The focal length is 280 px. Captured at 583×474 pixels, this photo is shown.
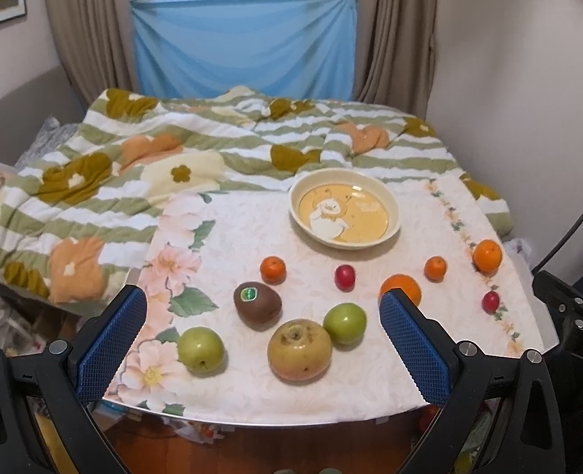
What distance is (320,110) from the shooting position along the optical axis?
1.187 meters

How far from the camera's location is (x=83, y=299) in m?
0.582

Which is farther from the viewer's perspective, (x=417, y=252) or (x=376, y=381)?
(x=417, y=252)

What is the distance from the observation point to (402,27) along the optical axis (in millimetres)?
1110

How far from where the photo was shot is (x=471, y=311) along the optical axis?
358 millimetres

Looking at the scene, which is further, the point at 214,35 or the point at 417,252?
the point at 214,35

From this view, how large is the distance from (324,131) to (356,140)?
0.137 m

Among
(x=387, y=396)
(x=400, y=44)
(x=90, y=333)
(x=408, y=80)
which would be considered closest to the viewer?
(x=90, y=333)

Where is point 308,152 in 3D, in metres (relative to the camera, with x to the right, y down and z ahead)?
(0.065, -0.304, 0.972)

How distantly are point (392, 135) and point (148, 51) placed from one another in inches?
56.25

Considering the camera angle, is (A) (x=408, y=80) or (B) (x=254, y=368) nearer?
(B) (x=254, y=368)

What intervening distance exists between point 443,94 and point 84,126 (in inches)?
68.48

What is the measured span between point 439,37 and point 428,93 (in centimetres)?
34.9

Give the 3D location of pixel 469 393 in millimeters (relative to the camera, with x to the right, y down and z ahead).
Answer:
(48, 43, 54)

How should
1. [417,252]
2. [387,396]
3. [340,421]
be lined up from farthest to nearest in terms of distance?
[417,252]
[387,396]
[340,421]

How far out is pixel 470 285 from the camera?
0.391 m

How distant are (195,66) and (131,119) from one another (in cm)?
66.3

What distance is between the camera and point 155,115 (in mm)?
921

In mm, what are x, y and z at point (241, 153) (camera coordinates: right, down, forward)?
(-170, -283, 904)

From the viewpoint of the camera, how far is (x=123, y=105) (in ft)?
3.010

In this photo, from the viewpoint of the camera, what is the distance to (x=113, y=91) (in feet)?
3.010

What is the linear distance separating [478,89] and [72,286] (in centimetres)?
164.6

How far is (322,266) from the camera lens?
416mm
